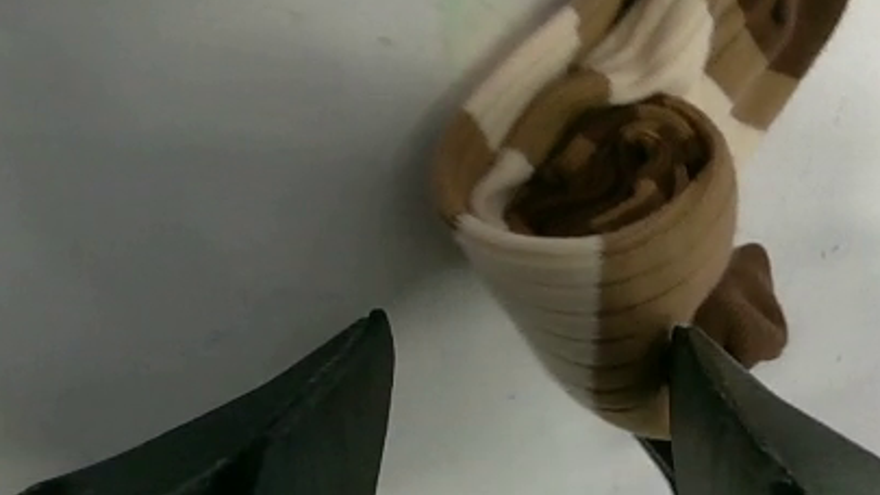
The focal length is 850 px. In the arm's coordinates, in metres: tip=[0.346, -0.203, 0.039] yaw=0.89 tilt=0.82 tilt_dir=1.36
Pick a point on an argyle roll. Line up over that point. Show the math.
Argyle roll: pixel (583, 168)
Going straight down, the gripper lands at: (530, 340)
Error right in the image ≈ 0.023 m
Error up in the image ≈ 0.022 m
Image right, in the arm's axes = (cos(yaw), sin(yaw)) = (cos(0.89), sin(0.89)) = (0.629, 0.777)
Image up, in the arm's axes = (-sin(yaw), cos(yaw)) = (-0.777, 0.629)
Move = error right · image right + error up · image up = 0.023 · (0.629, 0.777) + 0.022 · (-0.777, 0.629) = (-0.003, 0.032) m
Target = tip + move = (0.346, -0.203) + (-0.003, 0.032) = (0.343, -0.171) m
Length of the move = √((-0.003)² + 0.032²) = 0.032 m
Lined up to begin with (within 0.02 m)? 0.032 ≥ 0.02, so no
